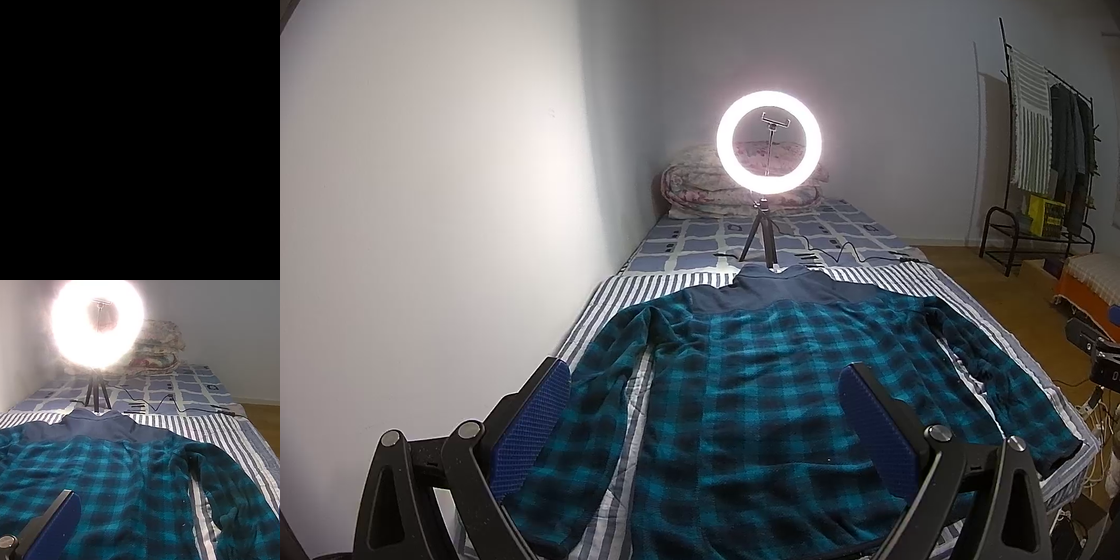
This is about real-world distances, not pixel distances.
point-to-point distance pixel x=79, y=430–pixel x=216, y=535: 51cm
pixel x=274, y=341 camera range: 177cm
pixel x=27, y=305 or pixel x=253, y=349 in front: pixel x=27, y=305
pixel x=191, y=396/pixel x=79, y=430 farther from lens: pixel x=191, y=396
